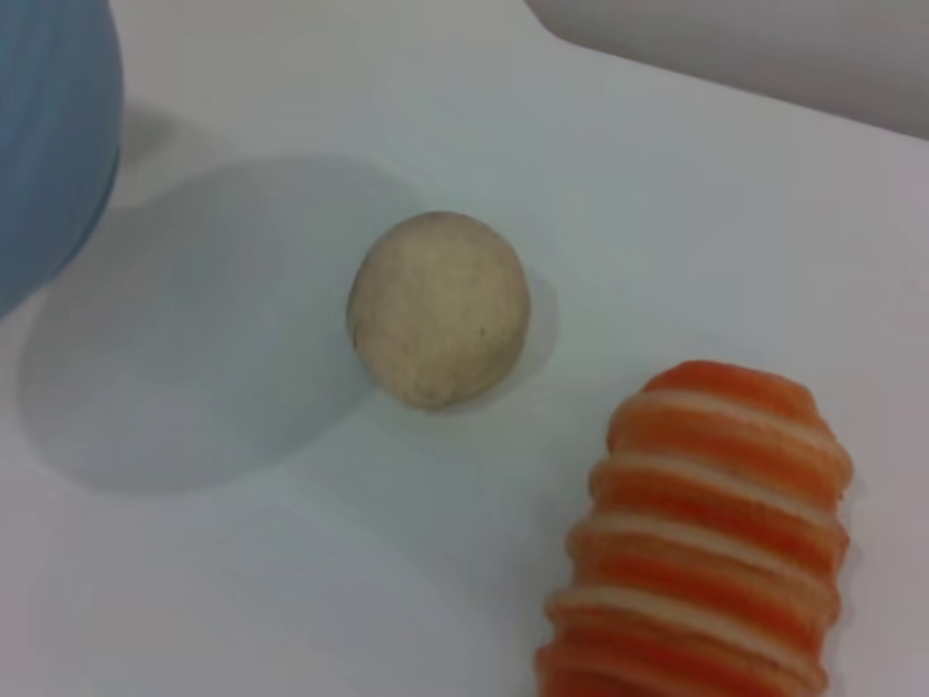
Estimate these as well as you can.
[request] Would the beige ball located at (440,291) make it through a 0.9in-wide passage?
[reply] No
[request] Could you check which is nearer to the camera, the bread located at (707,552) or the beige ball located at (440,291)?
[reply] The bread
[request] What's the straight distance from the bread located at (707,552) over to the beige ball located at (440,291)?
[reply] About 10.1cm
